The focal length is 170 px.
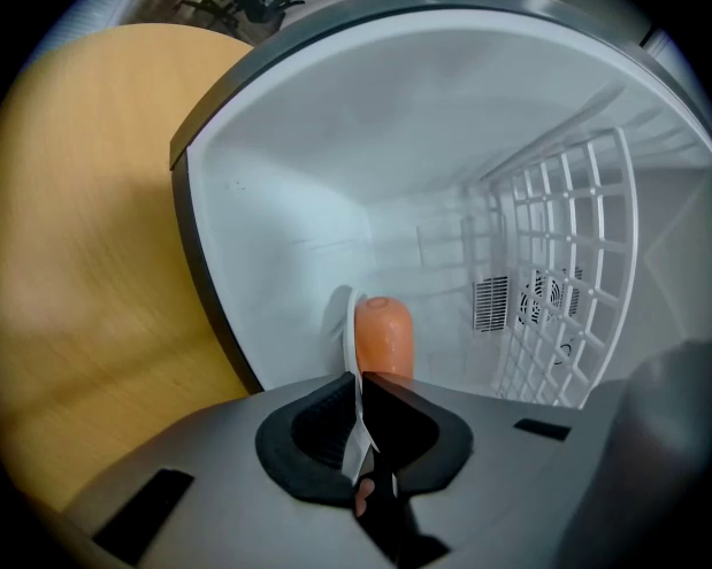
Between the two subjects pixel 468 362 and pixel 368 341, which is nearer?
pixel 368 341

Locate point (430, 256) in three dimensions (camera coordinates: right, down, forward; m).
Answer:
(0.104, -0.039, 0.230)

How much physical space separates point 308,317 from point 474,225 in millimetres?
232

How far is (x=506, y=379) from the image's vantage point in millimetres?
229

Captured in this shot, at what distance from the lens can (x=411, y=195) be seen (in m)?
0.210

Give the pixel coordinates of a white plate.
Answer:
(350, 339)

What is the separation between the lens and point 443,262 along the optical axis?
22.7cm

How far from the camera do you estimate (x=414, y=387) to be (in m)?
0.079

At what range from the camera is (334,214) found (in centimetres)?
14.9

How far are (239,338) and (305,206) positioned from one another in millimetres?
89

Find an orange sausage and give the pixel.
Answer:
(383, 338)

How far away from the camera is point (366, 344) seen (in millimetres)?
114

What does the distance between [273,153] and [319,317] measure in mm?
101

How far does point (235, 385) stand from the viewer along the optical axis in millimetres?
96

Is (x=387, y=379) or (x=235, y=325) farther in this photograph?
(x=387, y=379)

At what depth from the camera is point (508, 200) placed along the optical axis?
172 mm

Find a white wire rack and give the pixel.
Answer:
(563,259)

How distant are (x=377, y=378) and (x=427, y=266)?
18.5 cm

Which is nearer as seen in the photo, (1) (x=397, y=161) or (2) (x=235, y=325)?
(2) (x=235, y=325)

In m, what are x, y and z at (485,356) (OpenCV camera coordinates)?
(0.226, 0.126, 0.246)
